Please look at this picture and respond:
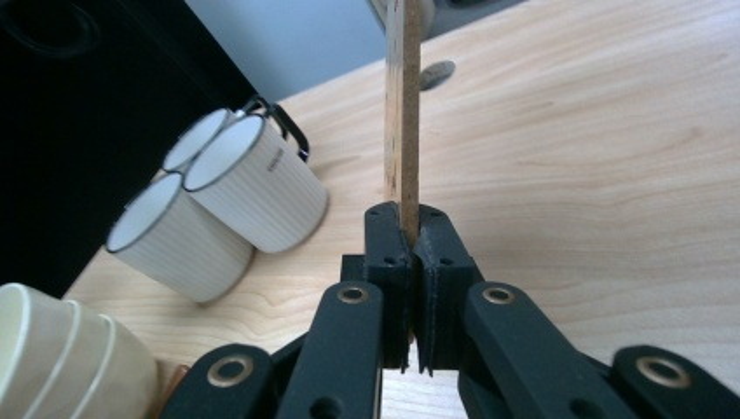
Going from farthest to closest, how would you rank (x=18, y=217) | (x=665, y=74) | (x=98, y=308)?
(x=18, y=217), (x=98, y=308), (x=665, y=74)

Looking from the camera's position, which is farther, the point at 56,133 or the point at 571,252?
the point at 56,133

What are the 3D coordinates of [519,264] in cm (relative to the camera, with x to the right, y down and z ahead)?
(8.6, 3.2, 21.7)

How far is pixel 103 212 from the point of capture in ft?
4.462

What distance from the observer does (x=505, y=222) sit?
23.9 cm

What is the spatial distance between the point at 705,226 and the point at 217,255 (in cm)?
32.9

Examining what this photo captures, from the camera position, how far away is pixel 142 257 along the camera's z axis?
29.6 centimetres

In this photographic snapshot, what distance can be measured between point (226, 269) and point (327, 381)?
0.311 metres

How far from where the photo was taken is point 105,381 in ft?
0.837

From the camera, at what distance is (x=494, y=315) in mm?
66

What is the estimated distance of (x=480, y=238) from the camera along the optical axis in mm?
242

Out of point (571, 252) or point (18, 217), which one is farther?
point (18, 217)

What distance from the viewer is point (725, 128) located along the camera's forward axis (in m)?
0.204

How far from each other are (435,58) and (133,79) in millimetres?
1507

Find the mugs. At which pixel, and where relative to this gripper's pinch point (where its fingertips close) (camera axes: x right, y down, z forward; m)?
[236,191], offset (-0.108, -0.020, 0.172)

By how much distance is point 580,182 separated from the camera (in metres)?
0.229

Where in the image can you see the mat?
(402,112)

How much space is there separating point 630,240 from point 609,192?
0.110ft

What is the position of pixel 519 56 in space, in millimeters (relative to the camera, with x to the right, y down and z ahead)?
(136, -138, 341)
